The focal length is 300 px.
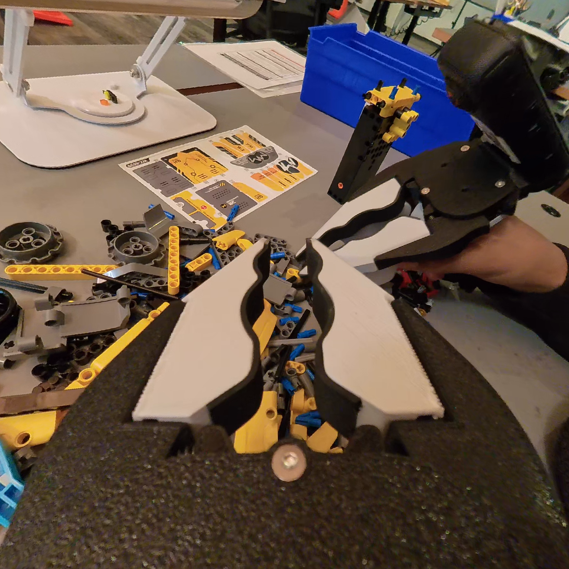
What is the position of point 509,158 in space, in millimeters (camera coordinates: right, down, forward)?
(146, -81, 185)

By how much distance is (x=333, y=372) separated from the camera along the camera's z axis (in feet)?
0.240

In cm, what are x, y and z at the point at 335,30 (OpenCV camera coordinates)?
(9.0, -43.9, 49.7)

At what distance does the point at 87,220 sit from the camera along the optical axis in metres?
0.250

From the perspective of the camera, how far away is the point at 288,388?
0.196 metres

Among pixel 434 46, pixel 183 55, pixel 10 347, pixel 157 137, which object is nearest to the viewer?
pixel 10 347

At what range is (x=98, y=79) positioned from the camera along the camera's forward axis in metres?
0.380

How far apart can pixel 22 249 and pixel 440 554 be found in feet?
0.897

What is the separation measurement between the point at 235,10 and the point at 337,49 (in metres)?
0.202

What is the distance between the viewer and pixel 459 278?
294mm

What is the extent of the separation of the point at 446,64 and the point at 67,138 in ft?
1.110

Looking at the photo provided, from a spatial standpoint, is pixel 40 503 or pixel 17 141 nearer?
pixel 40 503

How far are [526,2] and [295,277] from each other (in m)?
2.732

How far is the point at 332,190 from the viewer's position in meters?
0.355

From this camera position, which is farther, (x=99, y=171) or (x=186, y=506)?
(x=99, y=171)

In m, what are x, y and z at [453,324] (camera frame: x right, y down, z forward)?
(0.161, 0.037, 0.281)

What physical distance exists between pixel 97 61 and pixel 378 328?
1.827ft

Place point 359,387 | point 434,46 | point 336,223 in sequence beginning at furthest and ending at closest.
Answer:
1. point 434,46
2. point 336,223
3. point 359,387

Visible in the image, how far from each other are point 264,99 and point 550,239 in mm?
494

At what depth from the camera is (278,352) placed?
21.1cm

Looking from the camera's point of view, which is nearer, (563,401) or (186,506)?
(186,506)

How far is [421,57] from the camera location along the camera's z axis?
1.781 ft

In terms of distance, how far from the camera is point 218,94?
0.453 metres
